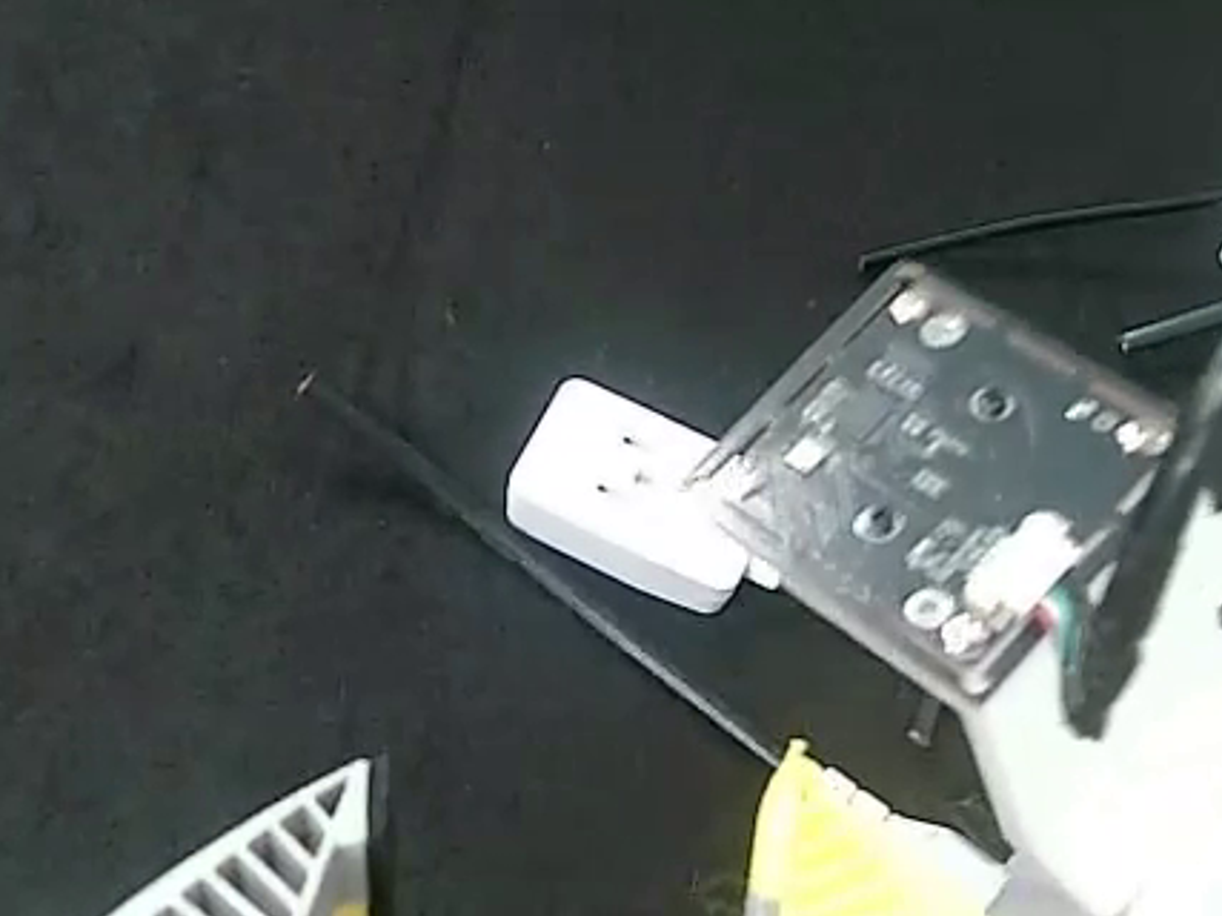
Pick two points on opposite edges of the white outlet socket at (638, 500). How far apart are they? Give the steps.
Physical size ≈ 3.4 cm
Edge pixels: (603, 575), (676, 422)
Size in pixels = √((676 - 603)² + (575 - 422)²) = 170 px
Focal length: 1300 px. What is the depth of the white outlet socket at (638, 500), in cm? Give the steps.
Distance from the camera = focal length · physical size / size in pixels = 1300 · 3.4 / 170 = 26.0 cm
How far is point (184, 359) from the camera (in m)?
0.29
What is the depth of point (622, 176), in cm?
30.1
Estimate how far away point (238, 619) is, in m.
0.27
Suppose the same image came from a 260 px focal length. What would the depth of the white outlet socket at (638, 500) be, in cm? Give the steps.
Distance from the camera = focal length · physical size / size in pixels = 260 · 3.4 / 170 = 5.2 cm
